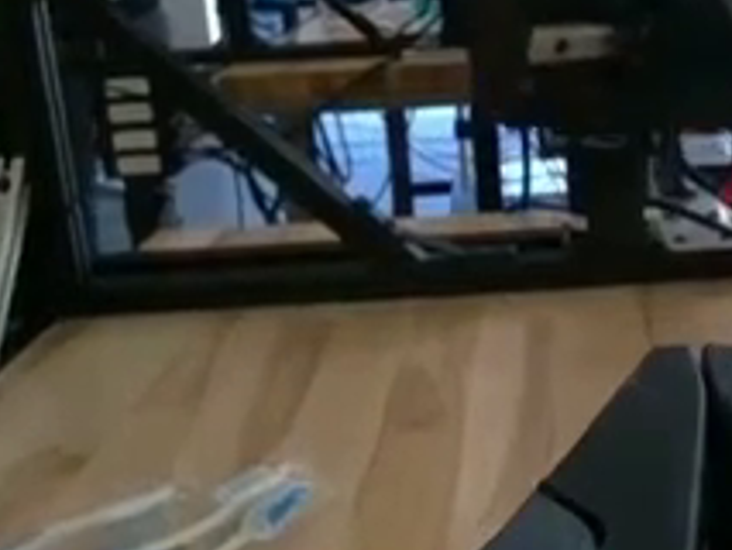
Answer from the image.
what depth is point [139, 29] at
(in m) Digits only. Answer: 0.717
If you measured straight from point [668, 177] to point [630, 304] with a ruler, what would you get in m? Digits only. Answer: 0.100
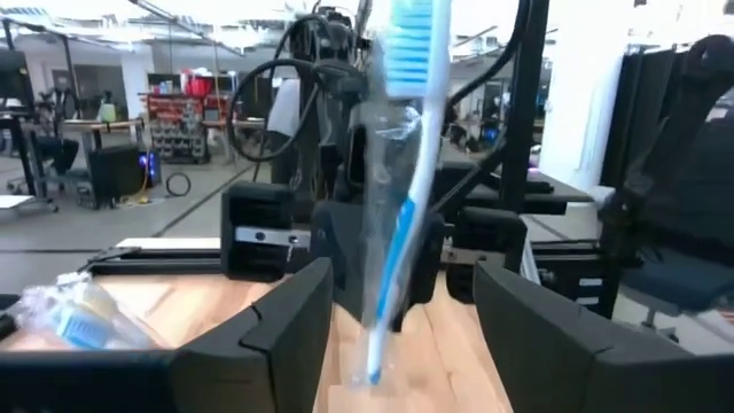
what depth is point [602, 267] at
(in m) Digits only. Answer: 0.693
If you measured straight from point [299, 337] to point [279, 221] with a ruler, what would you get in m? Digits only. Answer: 0.173
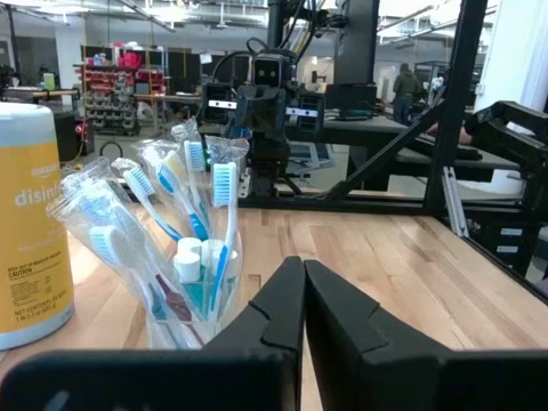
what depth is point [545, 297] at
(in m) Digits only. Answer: 0.476
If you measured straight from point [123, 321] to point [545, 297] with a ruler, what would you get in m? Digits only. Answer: 0.517
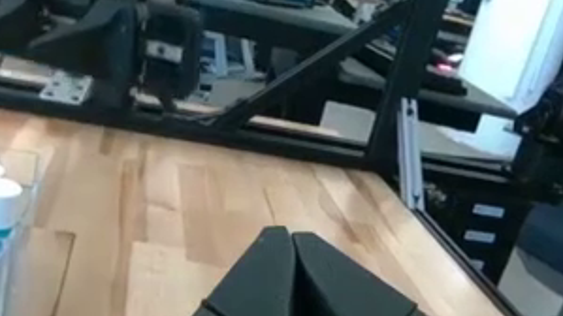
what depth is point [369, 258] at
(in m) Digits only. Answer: 0.565
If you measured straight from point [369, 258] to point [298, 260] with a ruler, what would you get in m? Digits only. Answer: 0.484
